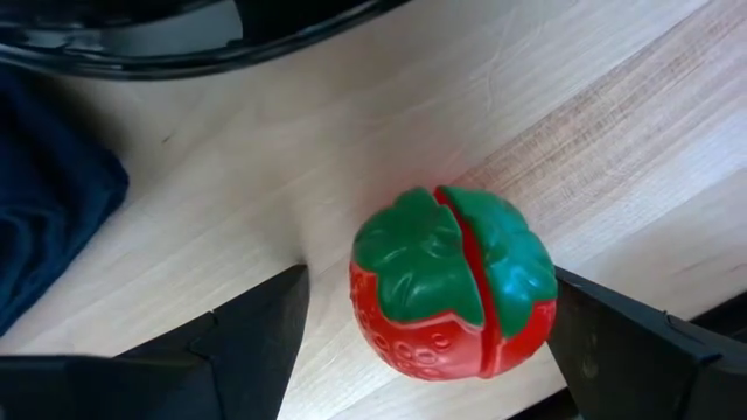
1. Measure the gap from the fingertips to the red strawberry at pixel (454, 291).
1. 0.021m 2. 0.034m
2
